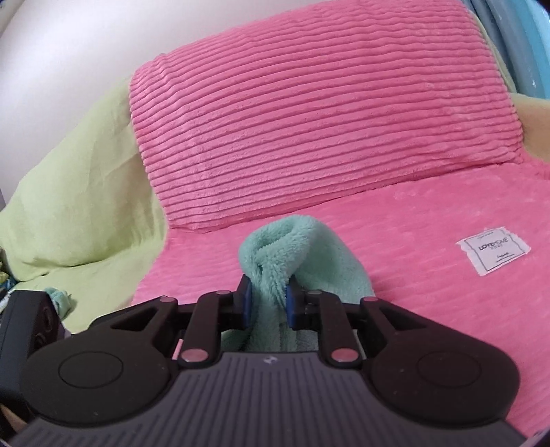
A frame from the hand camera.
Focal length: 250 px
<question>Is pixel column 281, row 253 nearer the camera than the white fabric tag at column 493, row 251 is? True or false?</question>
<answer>True.</answer>
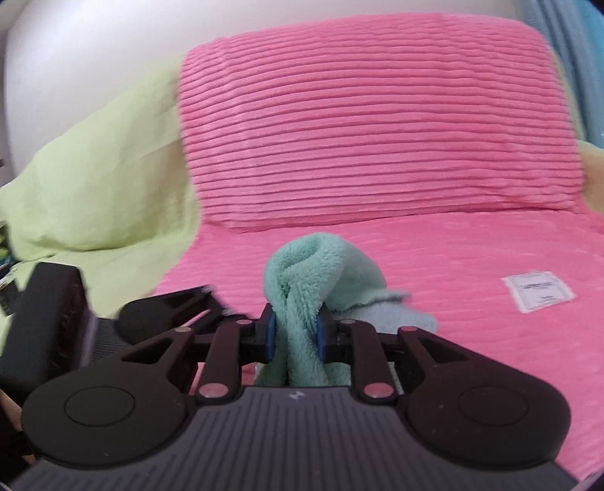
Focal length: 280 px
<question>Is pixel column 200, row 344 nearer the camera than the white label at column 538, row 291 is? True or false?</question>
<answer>True.</answer>
